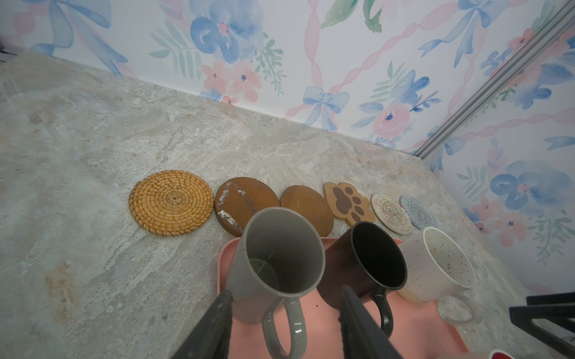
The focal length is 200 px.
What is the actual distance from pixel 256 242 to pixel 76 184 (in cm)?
24.4

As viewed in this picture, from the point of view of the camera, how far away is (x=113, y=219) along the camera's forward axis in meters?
0.250

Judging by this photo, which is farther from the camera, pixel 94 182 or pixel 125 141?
pixel 125 141

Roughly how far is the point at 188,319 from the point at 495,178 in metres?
0.879

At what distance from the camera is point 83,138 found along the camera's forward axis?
0.301m

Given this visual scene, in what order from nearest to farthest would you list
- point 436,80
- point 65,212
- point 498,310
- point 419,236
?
1. point 65,212
2. point 419,236
3. point 498,310
4. point 436,80

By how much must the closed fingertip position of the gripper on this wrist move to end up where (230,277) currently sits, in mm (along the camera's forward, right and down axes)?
(114, -53, 39)

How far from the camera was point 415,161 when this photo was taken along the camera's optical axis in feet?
2.440

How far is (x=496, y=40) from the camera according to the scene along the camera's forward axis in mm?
559

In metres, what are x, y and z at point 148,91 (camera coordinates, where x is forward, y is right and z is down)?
(0.421, -0.281, -0.183)

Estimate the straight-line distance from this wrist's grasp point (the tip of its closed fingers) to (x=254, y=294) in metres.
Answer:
0.090

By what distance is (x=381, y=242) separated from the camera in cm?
27.7

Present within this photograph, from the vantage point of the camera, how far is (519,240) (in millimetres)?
569

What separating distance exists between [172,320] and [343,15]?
60.0cm

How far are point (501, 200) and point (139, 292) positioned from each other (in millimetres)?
908

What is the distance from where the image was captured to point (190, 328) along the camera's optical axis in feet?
0.702

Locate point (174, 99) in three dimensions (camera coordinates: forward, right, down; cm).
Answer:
(43.6, -23.6, -17.2)

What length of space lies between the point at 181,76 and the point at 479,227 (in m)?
0.960

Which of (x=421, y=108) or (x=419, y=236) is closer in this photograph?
(x=419, y=236)

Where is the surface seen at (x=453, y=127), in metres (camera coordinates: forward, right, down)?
(0.725, 0.616, -0.193)

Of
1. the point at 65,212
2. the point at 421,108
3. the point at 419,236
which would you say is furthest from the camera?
the point at 421,108

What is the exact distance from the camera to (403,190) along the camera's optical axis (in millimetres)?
575

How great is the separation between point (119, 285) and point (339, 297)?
256 millimetres

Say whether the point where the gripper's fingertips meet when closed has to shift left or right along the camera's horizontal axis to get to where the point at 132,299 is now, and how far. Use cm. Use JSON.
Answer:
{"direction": "left", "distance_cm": 15.7}

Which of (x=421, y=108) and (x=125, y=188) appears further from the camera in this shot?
(x=421, y=108)

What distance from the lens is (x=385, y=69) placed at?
0.559 meters

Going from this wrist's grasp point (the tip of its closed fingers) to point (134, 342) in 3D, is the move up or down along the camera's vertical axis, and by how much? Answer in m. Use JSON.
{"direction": "down", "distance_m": 0.091}
